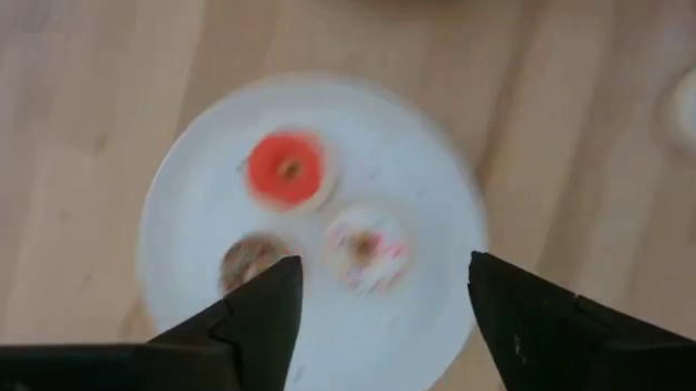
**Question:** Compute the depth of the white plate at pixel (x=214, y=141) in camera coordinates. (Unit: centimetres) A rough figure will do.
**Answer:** Roughly 22 centimetres from the viewpoint.

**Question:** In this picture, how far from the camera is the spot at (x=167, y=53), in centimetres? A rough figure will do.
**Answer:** Estimated at 24 centimetres.

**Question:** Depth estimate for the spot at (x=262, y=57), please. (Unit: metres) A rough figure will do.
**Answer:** It's about 0.23 metres away.

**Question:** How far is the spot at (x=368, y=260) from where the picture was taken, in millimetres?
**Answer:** Roughly 207 millimetres.

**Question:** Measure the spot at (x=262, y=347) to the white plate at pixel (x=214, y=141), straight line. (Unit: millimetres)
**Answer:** About 173 millimetres.

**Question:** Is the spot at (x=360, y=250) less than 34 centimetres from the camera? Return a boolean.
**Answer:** true

